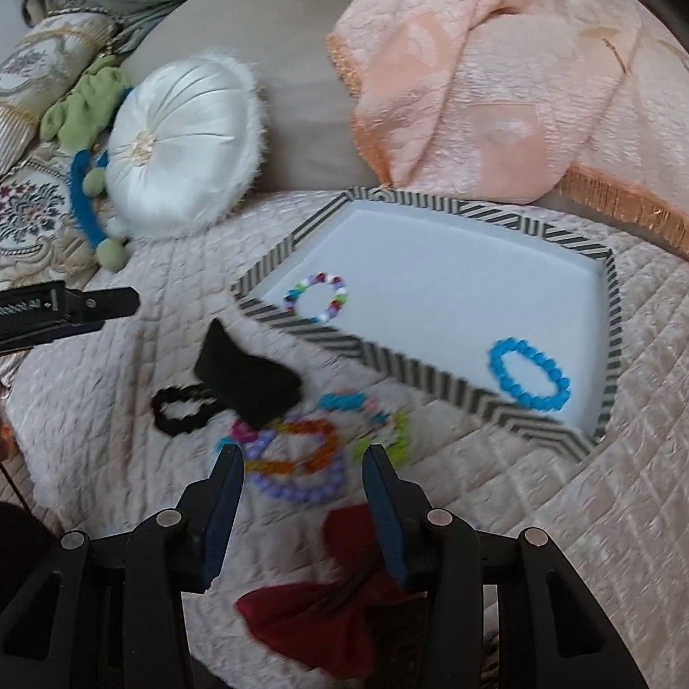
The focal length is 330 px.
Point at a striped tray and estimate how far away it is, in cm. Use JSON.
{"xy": [572, 433], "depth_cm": 14.3}
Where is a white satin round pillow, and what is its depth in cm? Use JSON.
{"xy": [184, 145], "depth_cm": 42.6}
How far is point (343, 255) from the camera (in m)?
0.354
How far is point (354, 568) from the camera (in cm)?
13.7
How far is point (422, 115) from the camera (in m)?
0.326
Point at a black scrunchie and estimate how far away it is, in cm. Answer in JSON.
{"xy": [175, 394], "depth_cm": 26.7}
